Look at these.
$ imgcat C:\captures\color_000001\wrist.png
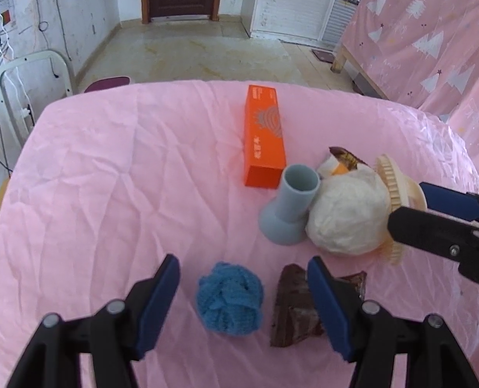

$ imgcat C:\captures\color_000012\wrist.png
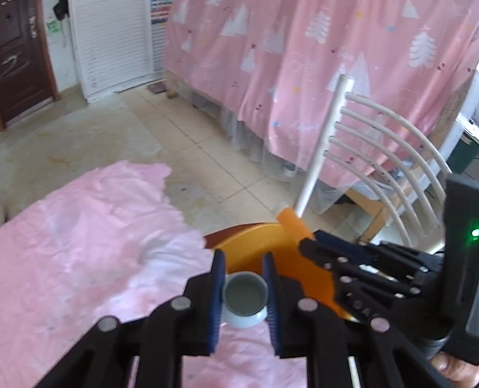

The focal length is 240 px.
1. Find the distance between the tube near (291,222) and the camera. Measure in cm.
22.1cm
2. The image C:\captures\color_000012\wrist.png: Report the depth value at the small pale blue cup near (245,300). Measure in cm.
10.0cm
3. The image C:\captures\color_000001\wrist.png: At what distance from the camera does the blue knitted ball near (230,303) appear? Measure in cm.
9.4cm
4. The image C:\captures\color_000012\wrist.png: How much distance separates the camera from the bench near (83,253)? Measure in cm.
20.9cm
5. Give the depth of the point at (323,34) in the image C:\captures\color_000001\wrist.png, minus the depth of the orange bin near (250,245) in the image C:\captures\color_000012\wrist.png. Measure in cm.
164.4cm
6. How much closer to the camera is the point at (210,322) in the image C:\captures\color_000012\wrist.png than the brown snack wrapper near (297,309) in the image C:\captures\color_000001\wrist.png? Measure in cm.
3.9cm
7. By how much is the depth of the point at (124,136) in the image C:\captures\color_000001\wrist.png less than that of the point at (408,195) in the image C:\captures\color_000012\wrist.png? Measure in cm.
63.6cm
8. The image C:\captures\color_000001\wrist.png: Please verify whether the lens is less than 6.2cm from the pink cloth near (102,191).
no
